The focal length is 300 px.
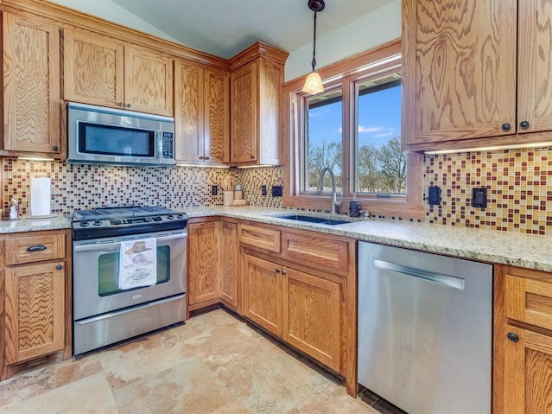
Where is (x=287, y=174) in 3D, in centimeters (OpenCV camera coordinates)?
(11, -32, 293)

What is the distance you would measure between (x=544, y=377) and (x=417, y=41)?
1.63 meters

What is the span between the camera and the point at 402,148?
177cm

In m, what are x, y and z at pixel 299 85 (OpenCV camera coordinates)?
(0.21, -1.11, 2.77)

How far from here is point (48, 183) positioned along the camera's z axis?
2233 millimetres

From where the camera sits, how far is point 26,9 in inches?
82.2

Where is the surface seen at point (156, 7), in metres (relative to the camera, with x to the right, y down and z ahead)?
(-1.02, -1.71, 2.60)

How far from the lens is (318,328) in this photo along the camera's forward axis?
1.87 metres

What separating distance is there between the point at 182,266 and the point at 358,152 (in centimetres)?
173

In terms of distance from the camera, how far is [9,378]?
184 cm

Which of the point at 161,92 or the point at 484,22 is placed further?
the point at 161,92

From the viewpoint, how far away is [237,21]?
2620mm

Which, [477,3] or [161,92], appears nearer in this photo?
[477,3]

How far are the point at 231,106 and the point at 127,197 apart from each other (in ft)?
4.46

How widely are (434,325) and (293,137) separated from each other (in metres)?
2.06

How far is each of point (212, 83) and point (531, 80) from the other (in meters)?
2.55

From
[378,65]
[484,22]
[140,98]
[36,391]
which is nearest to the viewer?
[484,22]

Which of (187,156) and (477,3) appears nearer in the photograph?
(477,3)

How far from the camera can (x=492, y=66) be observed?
1395 mm

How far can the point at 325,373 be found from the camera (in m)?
1.88

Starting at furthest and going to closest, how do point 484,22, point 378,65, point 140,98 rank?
point 140,98, point 378,65, point 484,22

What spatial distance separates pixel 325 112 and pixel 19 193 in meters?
2.57

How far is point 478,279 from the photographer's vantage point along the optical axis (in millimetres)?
1198
